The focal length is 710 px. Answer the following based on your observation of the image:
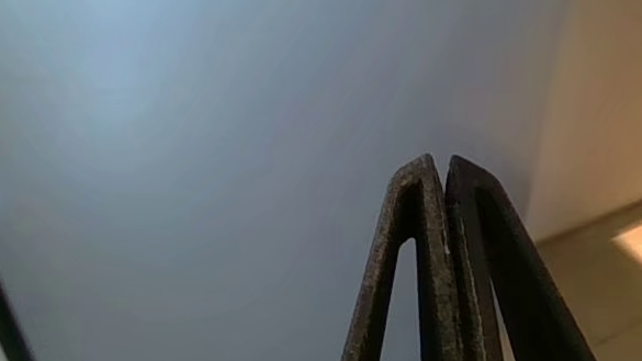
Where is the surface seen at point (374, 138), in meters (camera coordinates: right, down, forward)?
(0.055, -0.042, 0.709)

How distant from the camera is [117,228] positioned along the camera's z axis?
0.634m

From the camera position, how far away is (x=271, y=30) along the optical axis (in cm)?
59.3

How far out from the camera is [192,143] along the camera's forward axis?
0.619 m

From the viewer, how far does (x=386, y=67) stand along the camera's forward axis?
0.669 meters

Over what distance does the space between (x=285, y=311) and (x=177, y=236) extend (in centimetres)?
18.3

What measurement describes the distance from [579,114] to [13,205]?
0.733m

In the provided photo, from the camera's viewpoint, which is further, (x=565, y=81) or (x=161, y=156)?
(x=565, y=81)

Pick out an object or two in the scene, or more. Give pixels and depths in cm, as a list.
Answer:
- grey fridge panel (204, 80): 59.2 cm

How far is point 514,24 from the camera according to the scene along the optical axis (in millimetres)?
713

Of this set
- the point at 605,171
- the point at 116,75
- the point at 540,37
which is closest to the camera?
the point at 116,75

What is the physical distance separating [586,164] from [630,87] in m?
0.131

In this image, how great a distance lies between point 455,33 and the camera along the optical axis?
68.4cm

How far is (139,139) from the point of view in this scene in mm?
595

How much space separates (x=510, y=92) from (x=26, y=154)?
48.2 cm

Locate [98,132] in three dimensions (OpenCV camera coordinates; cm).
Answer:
(-17.3, -3.8, 57.5)

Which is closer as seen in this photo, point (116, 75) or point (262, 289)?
point (116, 75)

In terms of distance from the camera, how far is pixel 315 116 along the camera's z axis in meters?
0.662
